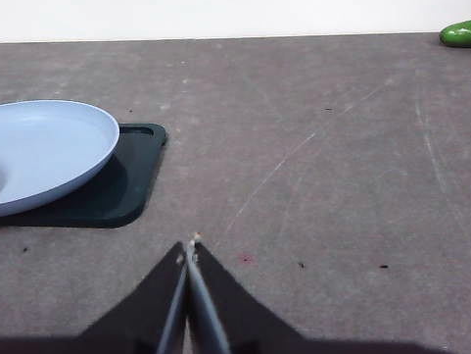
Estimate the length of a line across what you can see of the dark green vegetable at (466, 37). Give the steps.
Actual size ~ 3.8 cm
Edge pixels: (466, 21), (466, 47)
Size in pixels = 47 - 21 = 26 px
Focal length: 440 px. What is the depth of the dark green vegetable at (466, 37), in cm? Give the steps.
Distance from the camera = focal length * actual size / size in pixels = 440 * 3.8 / 26 = 64.3 cm
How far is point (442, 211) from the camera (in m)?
0.337
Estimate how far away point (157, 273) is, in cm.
10.7
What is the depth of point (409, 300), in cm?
26.8
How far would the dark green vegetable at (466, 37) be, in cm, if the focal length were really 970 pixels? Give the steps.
Distance from the camera = focal length * actual size / size in pixels = 970 * 3.8 / 26 = 141.8 cm
